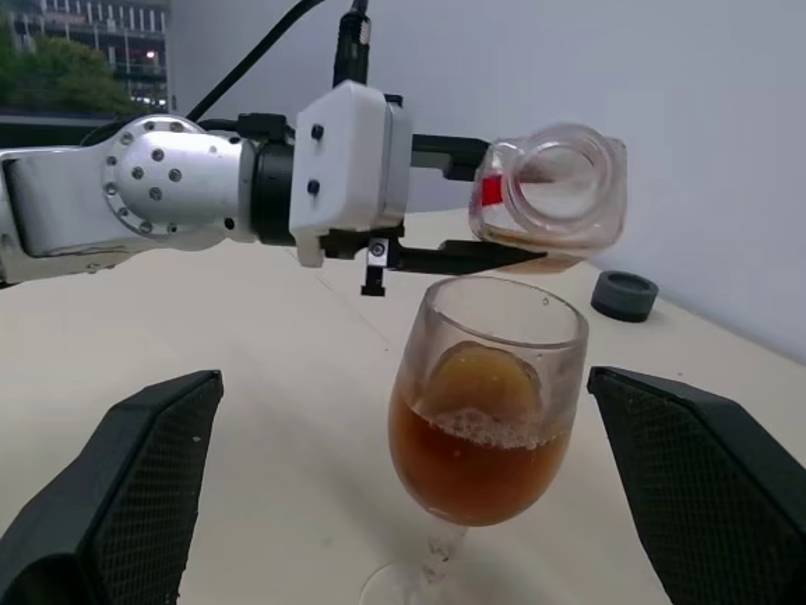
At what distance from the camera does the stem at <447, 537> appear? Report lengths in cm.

Its depth is about 27.3 cm.

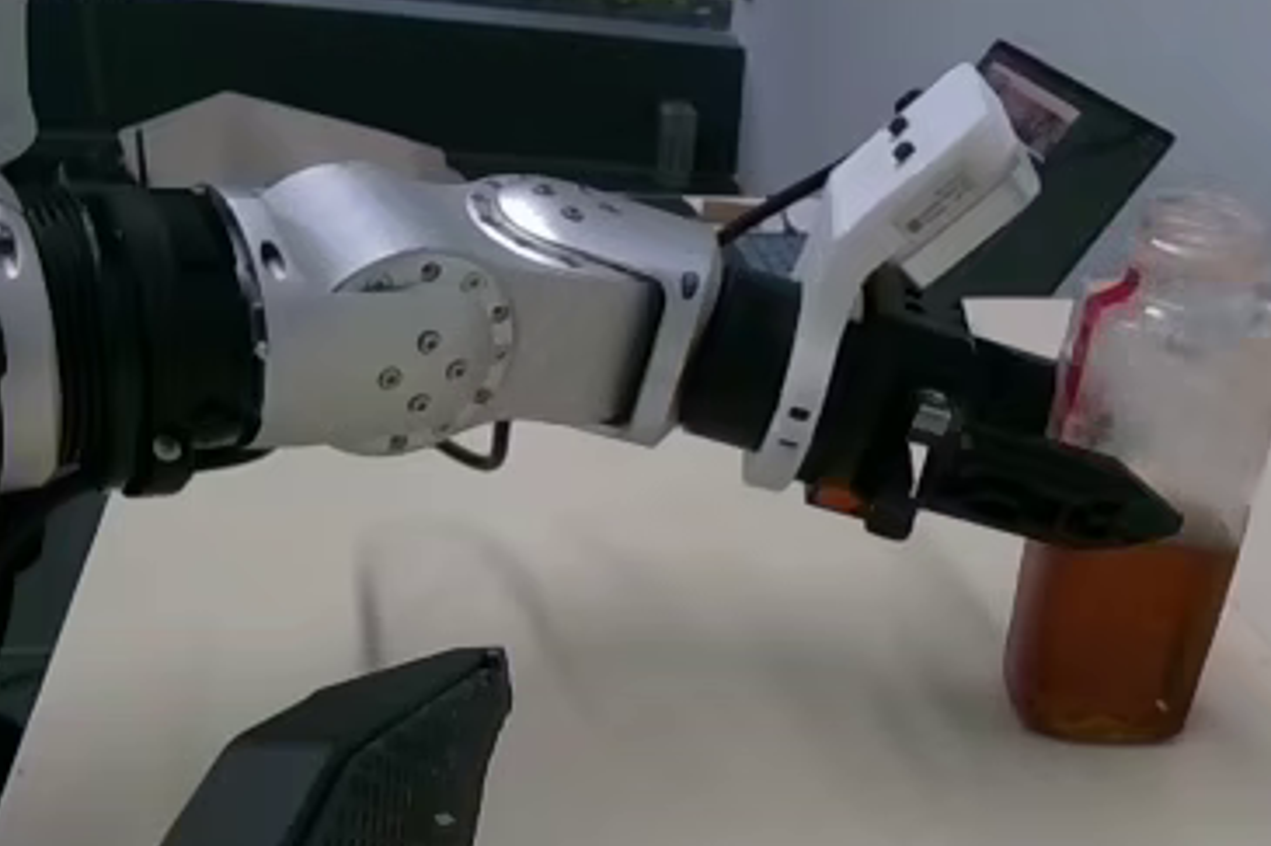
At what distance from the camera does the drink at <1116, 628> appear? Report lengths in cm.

Its depth is about 40.1 cm.

